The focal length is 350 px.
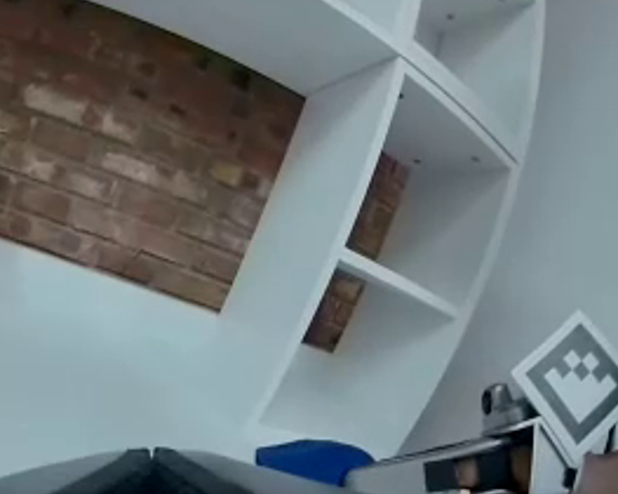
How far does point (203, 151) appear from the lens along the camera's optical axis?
25.14 inches

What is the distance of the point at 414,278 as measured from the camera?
2.220ft

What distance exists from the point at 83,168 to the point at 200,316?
0.342 meters

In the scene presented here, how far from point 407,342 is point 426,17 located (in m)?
0.666

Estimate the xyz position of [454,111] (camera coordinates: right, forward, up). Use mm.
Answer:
(203, 501, 178)

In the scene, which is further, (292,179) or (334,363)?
(334,363)

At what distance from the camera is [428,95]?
483 millimetres

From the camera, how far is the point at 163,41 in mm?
569

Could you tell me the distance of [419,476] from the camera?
0.707 feet

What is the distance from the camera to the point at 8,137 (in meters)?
0.448

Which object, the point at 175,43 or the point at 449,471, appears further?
the point at 175,43

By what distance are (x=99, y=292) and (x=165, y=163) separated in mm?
266

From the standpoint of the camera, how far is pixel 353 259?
0.453 m

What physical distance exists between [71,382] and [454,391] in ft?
2.465

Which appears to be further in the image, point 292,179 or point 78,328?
point 292,179

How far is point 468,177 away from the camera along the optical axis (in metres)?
0.652

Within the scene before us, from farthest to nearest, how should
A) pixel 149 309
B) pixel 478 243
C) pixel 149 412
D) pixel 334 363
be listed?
1. pixel 334 363
2. pixel 478 243
3. pixel 149 309
4. pixel 149 412

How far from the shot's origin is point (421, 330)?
620mm

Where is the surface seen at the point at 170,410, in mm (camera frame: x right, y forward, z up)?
(-152, 375, -197)

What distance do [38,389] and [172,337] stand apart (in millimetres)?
313

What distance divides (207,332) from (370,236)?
0.431 meters

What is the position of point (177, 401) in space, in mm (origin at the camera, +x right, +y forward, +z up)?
(-154, 407, -198)

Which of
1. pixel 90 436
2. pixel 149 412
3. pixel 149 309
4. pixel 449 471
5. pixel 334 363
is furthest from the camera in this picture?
pixel 334 363
